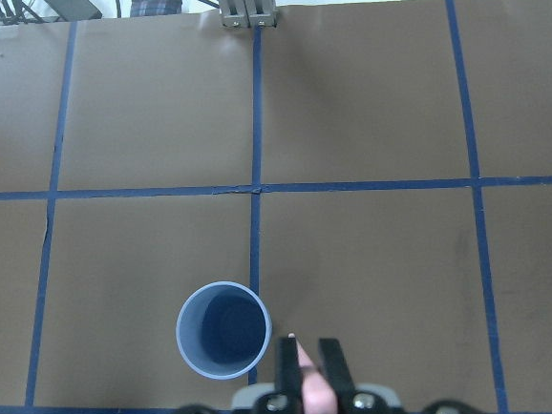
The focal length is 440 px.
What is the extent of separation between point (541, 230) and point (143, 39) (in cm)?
51.8

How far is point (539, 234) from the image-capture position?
18.36 inches

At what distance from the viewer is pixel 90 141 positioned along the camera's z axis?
1.764 ft

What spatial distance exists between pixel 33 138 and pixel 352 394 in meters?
0.551

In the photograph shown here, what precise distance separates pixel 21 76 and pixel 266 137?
333 mm

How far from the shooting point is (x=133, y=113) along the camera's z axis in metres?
0.542

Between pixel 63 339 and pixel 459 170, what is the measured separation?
47.1 centimetres

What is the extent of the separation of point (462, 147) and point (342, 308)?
0.224 m

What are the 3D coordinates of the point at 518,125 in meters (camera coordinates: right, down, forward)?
(0.271, -0.091, 0.497)

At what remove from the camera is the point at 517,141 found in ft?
1.615

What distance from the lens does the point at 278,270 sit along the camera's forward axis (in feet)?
1.578

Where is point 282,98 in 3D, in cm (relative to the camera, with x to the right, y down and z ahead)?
(0.7, -12.9, 52.9)

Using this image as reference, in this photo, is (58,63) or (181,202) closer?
(181,202)

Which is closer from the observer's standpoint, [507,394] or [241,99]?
[507,394]

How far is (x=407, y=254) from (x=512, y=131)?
7.28 inches

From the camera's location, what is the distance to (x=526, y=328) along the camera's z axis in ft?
1.462

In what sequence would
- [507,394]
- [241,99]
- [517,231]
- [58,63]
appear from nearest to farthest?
[507,394]
[517,231]
[241,99]
[58,63]

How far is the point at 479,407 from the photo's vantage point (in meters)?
0.432

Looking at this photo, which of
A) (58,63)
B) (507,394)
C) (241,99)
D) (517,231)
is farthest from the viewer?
(58,63)

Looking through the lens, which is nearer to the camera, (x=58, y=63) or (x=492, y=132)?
(x=492, y=132)

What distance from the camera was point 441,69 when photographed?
520mm

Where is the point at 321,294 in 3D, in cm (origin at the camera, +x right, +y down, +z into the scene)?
(4.8, 9.3, 47.1)

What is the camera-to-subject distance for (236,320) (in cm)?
47.1
